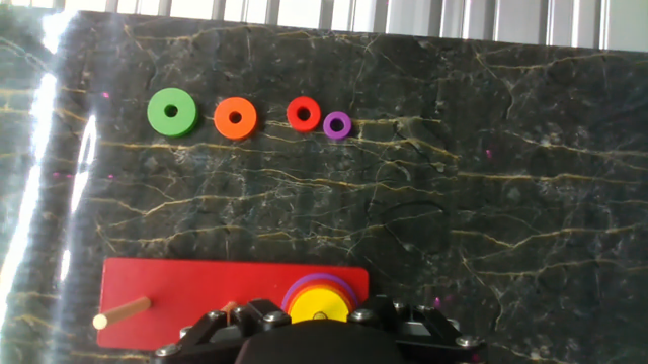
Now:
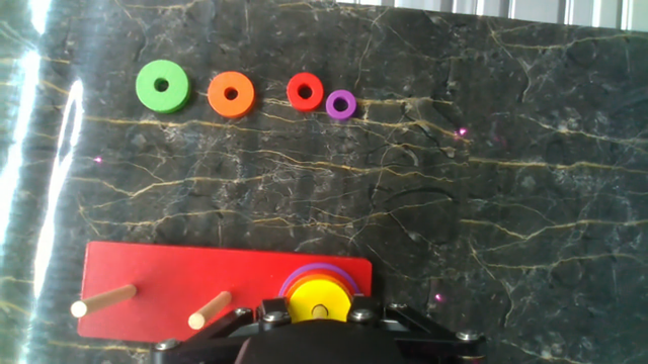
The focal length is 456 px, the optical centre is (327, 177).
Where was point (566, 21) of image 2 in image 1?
[547, 42]
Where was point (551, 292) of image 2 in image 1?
[538, 297]
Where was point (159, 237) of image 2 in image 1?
[171, 252]
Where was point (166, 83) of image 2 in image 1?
[175, 109]
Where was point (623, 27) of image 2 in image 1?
[600, 47]
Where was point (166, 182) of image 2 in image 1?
[177, 201]
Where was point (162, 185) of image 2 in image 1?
[173, 204]
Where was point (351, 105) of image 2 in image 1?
[347, 126]
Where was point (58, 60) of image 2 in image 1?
[75, 89]
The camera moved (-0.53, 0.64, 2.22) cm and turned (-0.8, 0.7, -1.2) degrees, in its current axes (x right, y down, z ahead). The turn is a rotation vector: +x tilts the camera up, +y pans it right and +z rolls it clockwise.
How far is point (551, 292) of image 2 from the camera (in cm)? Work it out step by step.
In image 1: (538, 297)
Lens distortion: small
Corrected for the turn = (538, 297) rotated by (0.8, -0.7, 1.2) degrees = (528, 294)
Parallax in x = 528 - 551 = -23 px
Pixels from centre = 528 - 327 = 201 px
Depth = (focal length · move right - pixels from centre · move ahead) / parallax = (456 · (-0.53) - 201 · 2.22) / (-23) = (-241.68 - 446.22) / (-23) = -687.9 / (-23) = 29.9 cm
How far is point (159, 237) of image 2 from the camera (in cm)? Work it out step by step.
In image 1: (171, 252)
Lens distortion: small
Corrected for the turn = (171, 252) rotated by (0.8, -0.7, 1.2) degrees = (164, 242)
Parallax in x = 164 - 159 = 5 px, too small to triangulate
Estimated depth ≈ 29.7 cm
